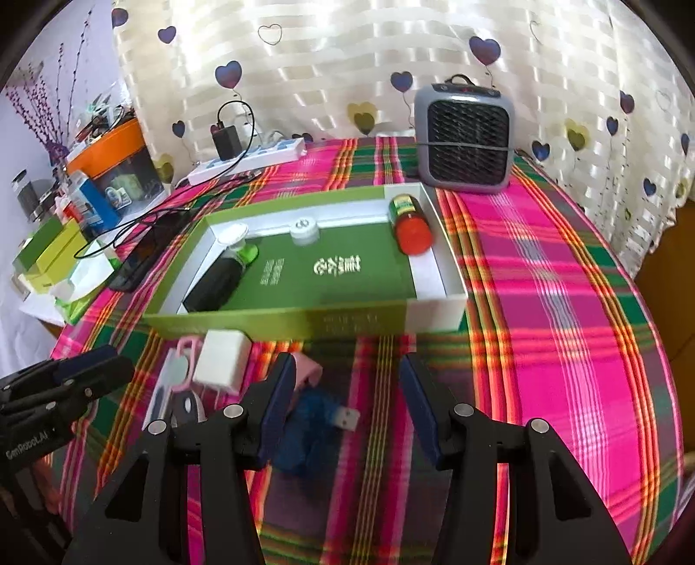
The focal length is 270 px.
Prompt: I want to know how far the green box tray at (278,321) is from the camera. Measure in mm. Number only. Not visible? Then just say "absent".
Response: 164

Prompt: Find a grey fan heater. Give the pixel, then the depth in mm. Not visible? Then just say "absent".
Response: (463,137), 234 mm

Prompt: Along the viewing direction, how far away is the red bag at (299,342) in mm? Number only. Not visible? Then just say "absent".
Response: absent

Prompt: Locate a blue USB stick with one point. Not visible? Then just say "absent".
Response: (317,421)

